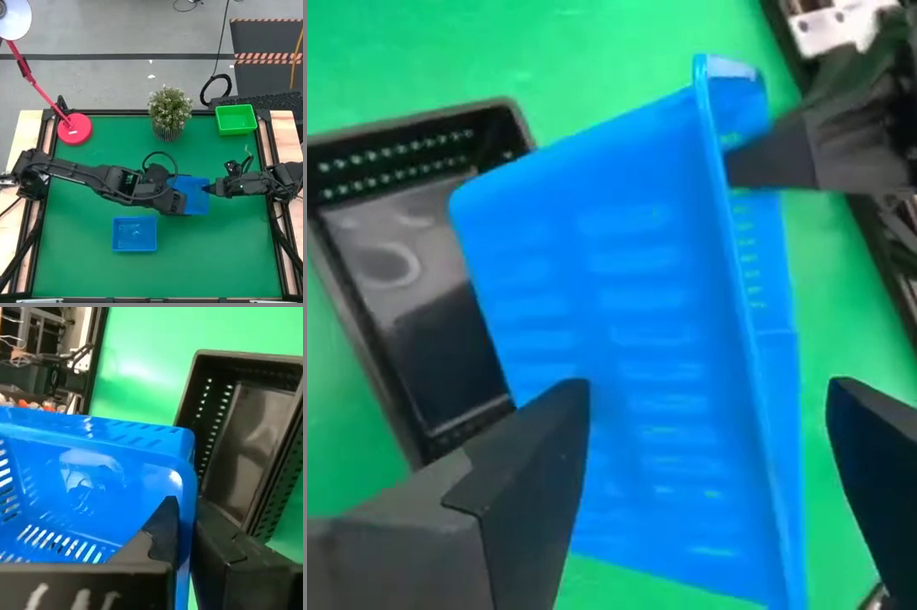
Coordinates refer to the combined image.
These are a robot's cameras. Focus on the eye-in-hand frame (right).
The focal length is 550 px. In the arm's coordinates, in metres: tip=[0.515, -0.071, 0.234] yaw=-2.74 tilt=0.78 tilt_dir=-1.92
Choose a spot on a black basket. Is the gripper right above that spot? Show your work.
Black basket: at (401, 273)
Going straight down, the gripper lands at: (669, 407)
Error right in the picture ≈ -0.028 m
Error up in the picture ≈ 0.073 m
Picture right, in the arm's axes = (cos(yaw), sin(yaw)) = (cos(-2.74), sin(-2.74)) = (-0.920, -0.391)
Picture up, in the arm's axes = (-sin(yaw), cos(yaw)) = (0.391, -0.920)
Move = error right × picture right + error up × picture up = -0.028 × (-0.920, -0.391) + 0.073 × (0.391, -0.920) = (0.054, -0.056) m
New position = tip + move = (0.515, -0.071) + (0.054, -0.056) = (0.569, -0.127) m
Length of the move = √(0.054² + (-0.056)²) = 0.078 m
Lined up (within 0.02 m)? 0.078 ≥ 0.02, so no
